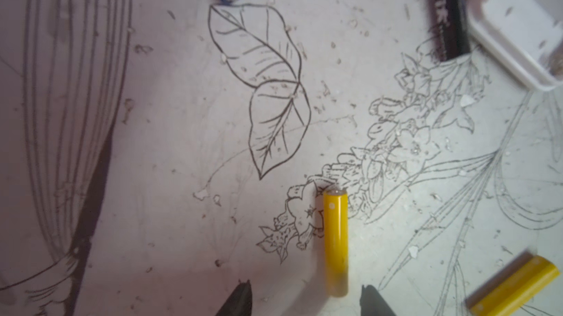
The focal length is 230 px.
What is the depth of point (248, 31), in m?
0.09
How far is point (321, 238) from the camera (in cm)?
10.7
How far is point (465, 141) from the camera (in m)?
0.11
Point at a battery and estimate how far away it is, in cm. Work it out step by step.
Position in the image: (334, 197)
Edge pixels: (335, 189), (337, 296)
Apparent span = sqrt((337 - 335)^2 + (296 - 189)^2) = 107 px
Actual span: about 4.7 cm
Depth = focal length * actual span / apparent span = 230 * 4.7 / 107 = 10.1 cm
